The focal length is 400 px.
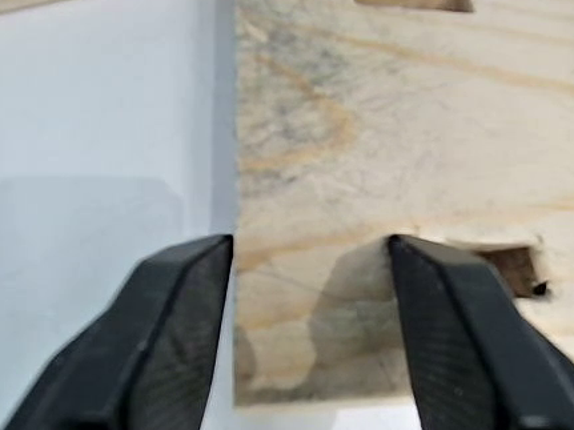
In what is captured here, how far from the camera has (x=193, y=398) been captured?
73mm

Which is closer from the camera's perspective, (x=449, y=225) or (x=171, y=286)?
(x=171, y=286)

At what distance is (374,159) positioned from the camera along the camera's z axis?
11.0 centimetres

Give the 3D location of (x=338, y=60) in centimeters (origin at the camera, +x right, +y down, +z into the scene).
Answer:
(1.6, -4.6, 12.3)

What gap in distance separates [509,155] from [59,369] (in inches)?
4.62

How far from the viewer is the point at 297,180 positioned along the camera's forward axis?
10.7 cm

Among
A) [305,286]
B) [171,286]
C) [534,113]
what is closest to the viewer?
[171,286]

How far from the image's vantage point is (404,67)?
0.124 meters

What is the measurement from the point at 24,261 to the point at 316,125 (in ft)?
0.315

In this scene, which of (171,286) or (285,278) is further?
(285,278)

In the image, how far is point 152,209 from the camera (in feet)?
0.440

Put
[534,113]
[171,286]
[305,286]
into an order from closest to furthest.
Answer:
[171,286] → [305,286] → [534,113]

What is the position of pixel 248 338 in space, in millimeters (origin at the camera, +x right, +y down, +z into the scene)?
(-9, 28, 91)

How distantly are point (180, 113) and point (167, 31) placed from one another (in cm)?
4.0

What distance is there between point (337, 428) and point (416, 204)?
0.214 ft

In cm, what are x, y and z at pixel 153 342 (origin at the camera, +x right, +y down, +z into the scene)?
(-2.0, 1.9, 6.0)

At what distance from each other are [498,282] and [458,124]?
0.209ft

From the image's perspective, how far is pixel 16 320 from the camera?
11.7 cm

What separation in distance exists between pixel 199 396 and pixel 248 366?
0.016 metres

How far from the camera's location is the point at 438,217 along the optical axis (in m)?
0.104

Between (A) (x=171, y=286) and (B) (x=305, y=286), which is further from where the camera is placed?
(B) (x=305, y=286)

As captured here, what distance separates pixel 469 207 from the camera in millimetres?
106

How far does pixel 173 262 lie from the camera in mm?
75
